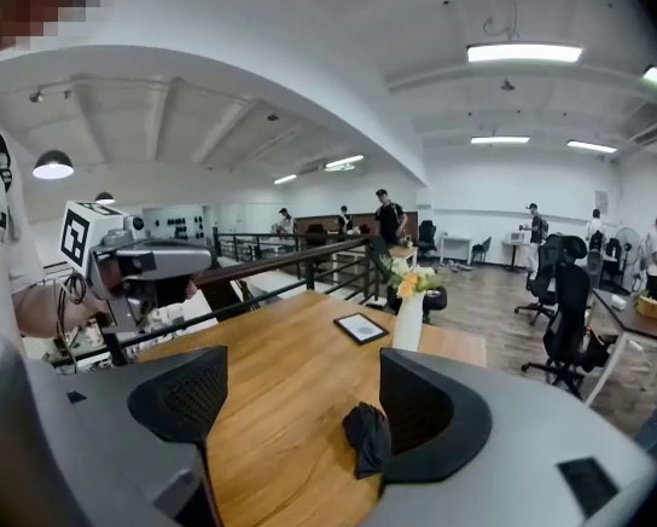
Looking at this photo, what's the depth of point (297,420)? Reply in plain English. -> The estimated depth of point (297,420) from the camera is 36.8 centimeters.
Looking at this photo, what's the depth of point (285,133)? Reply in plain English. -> The estimated depth of point (285,133) from the camera is 369.3 centimeters.
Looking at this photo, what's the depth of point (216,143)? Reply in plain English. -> The estimated depth of point (216,143) from the camera is 361.2 centimeters.
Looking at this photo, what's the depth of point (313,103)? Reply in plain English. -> The estimated depth of point (313,103) from the camera is 113.6 centimeters.
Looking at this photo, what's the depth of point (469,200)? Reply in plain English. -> The estimated depth of point (469,200) from the camera is 423.6 centimeters.
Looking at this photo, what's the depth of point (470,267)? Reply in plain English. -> The estimated depth of point (470,267) from the camera is 421.4 centimeters.
